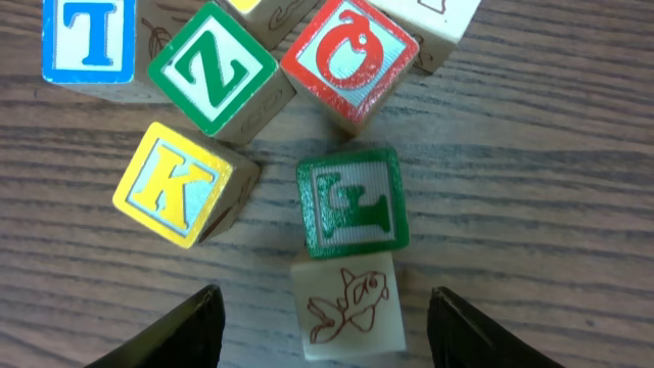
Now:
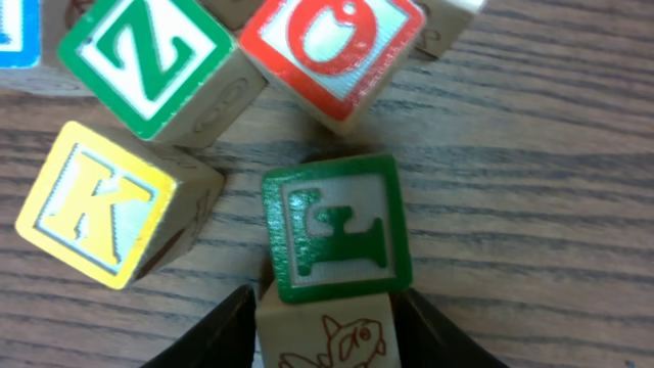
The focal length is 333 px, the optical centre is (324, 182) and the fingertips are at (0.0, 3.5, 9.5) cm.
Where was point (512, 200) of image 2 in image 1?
[493, 188]
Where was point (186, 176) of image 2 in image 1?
[238, 163]
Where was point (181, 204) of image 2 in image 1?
[233, 186]
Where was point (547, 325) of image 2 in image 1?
[522, 291]
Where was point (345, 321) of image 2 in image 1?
[358, 273]
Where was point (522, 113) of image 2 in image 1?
[501, 118]
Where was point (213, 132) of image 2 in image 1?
[252, 132]
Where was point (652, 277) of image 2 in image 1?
[607, 252]
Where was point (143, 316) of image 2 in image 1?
[192, 281]
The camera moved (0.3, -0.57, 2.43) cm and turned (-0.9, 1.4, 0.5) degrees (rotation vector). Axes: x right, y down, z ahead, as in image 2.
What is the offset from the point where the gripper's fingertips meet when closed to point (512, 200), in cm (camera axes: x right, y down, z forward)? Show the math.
Match in image 1: (493, 188)
Lens distortion: small
Without the rotation = (493, 188) rotated by (0.9, -1.4, -0.5) degrees = (483, 181)
Parallax in x = 483 − 512 = -29 px
Pixels from centre = 483 − 324 = 159 px
Depth = (focal length × move right − pixels from centre × move ahead) ÷ parallax = (333 × 0.3 − 159 × 2.43) ÷ (-29) = (99.9 − 386.37) ÷ (-29) = -286.47 ÷ (-29) = 9.9 cm
Right of the camera = (x − centre x) × depth ÷ focal length = (512 − 324) × 9.9 ÷ 333 = 5.6 cm
Down from the camera = (y − centre y) × depth ÷ focal length = (200 − 182) × 9.9 ÷ 333 = 0.5 cm
From the fingertips = (right, down, depth) − fingertips = (5.6, 0.5, 9.9) − (0.0, 3.5, 9.5) = (5.6, -3.0, 0.4) cm
Between the fingers? no
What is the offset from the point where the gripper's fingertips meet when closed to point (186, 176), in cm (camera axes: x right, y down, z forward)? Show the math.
Match in image 1: (238, 163)
Lens distortion: small
Without the rotation = (238, 163) rotated by (0.9, -1.4, -0.5) degrees = (229, 158)
Parallax in x = 229 − 186 = 43 px
Pixels from centre = 229 − 324 = -95 px
Depth = (focal length × move right − pixels from centre × move ahead) ÷ parallax = (333 × 0.3 − (-95) × 2.43) ÷ 43 = (99.9 − (-230.85)) ÷ 43 = 330.75 ÷ 43 = 7.7 cm
Right of the camera = (x − centre x) × depth ÷ focal length = (186 − 324) × 7.7 ÷ 333 = -3.2 cm
Down from the camera = (y − centre y) × depth ÷ focal length = (176 − 182) × 7.7 ÷ 333 = -0.1 cm
From the fingertips = (right, down, depth) − fingertips = (-3.2, -0.1, 7.7) − (0.0, 3.5, 9.5) = (-3.2, -3.6, -1.8) cm
Between the fingers? no
